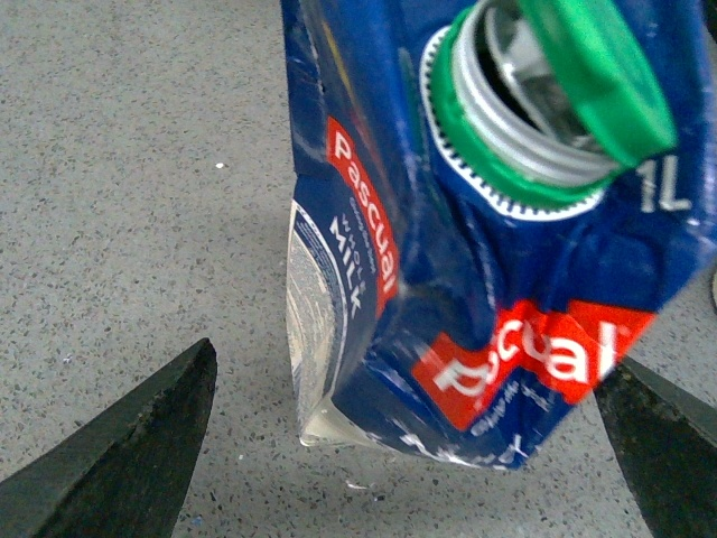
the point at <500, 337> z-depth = 7.4 cm
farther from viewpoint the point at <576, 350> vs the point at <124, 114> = the point at <124, 114>
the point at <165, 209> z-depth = 26.2 cm
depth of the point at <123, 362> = 21.8 cm
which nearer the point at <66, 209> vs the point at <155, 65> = the point at <66, 209>
